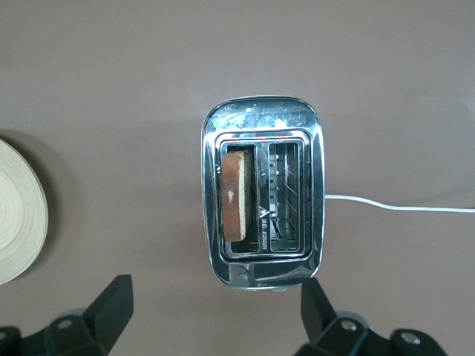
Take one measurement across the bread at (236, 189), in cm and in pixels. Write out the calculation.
True span ≈ 10.5 cm
Endpoints: (236, 150), (236, 241)
Apparent span = 241 - 150 = 91 px
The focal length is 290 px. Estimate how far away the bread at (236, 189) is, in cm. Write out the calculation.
Depth = focal length × true span / apparent span = 290 × 10.5 / 91 = 33.5 cm
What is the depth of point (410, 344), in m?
0.093
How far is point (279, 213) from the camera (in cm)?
37.3
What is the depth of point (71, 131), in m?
0.530
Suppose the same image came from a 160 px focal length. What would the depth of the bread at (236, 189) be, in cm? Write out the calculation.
Depth = focal length × true span / apparent span = 160 × 10.5 / 91 = 18.5 cm
